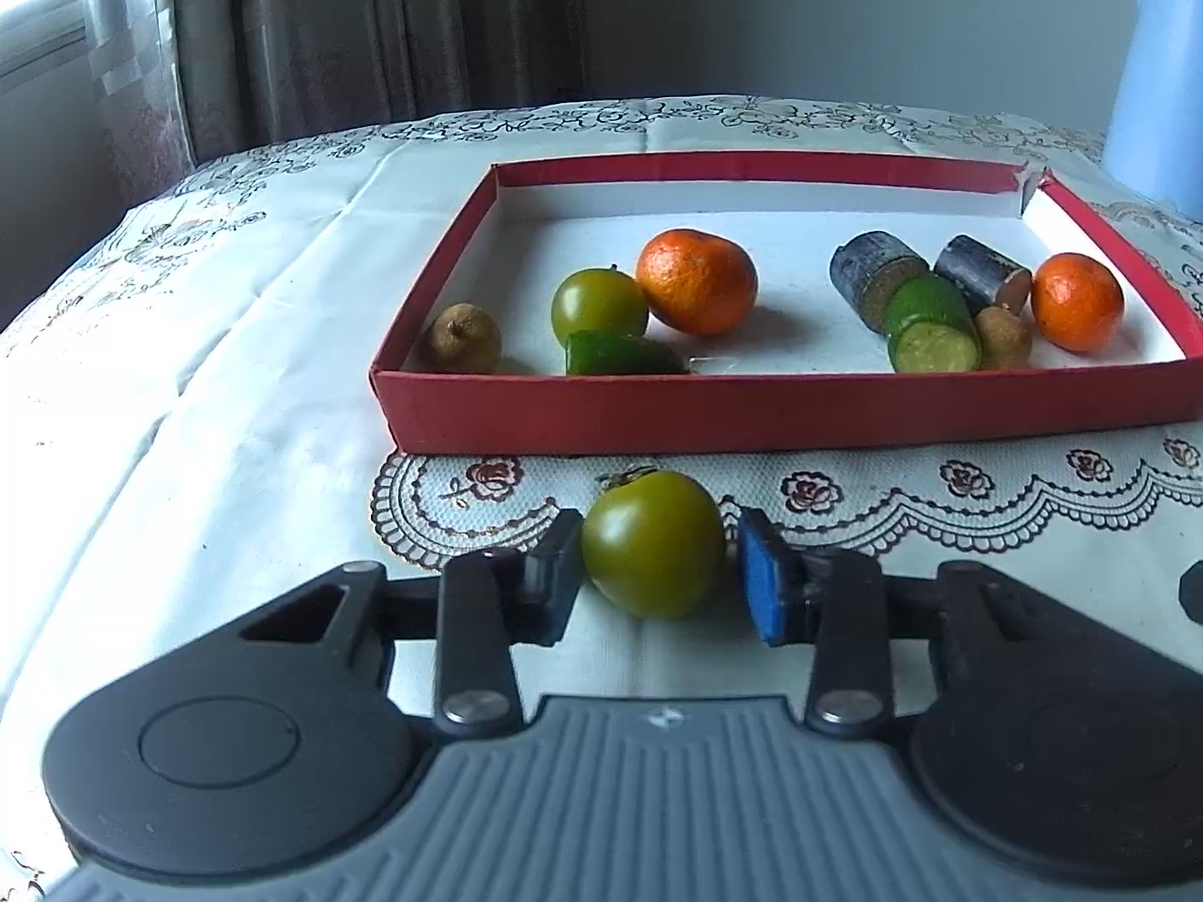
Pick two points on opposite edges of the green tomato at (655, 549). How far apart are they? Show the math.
Real span ≈ 3.4 cm
Edge pixels: (625, 481), (685, 616)
Apparent span = √((685 − 625)² + (616 − 481)²) = 148 px
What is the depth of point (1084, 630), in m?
0.065
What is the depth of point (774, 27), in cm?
104.4
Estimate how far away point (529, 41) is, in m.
1.095
